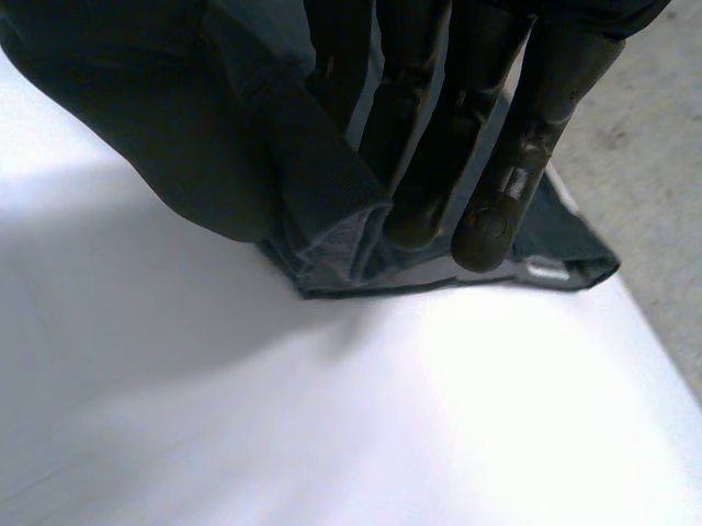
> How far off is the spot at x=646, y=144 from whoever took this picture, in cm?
46.7 cm.
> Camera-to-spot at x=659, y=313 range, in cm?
49.6 cm.
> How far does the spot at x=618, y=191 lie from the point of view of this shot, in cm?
49.4 cm.
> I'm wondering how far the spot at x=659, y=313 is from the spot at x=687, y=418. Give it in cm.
11.3 cm.
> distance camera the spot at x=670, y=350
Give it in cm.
49.7 cm.
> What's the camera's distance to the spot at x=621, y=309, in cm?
46.8 cm.
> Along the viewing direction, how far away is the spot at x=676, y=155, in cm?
45.3 cm.
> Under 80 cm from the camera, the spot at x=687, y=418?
Yes.
